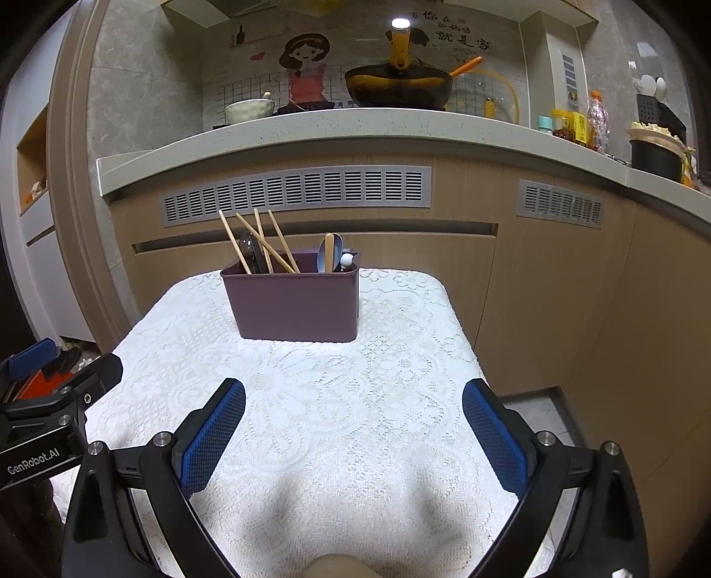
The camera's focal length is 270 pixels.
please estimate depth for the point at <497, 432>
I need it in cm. approximately 7.6 cm
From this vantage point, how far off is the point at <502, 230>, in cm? approximately 50.6 cm
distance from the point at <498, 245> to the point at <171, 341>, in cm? approximately 66.0 cm
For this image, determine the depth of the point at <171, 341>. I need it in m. approximately 0.385 m
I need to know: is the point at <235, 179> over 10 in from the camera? yes
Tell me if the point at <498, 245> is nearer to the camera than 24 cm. no
